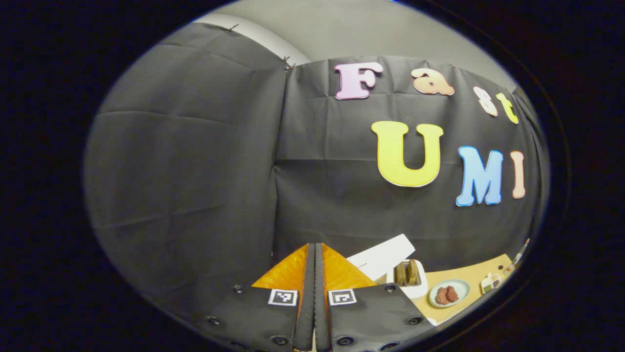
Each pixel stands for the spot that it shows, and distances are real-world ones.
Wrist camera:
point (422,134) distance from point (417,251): 619 millimetres
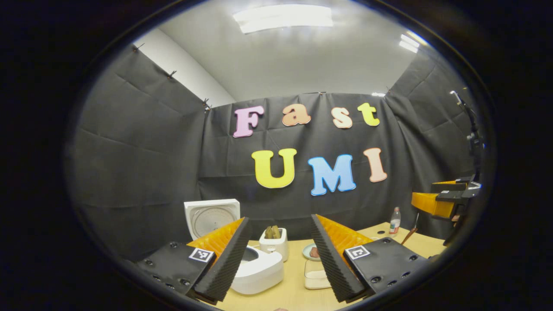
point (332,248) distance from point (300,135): 1053 millimetres
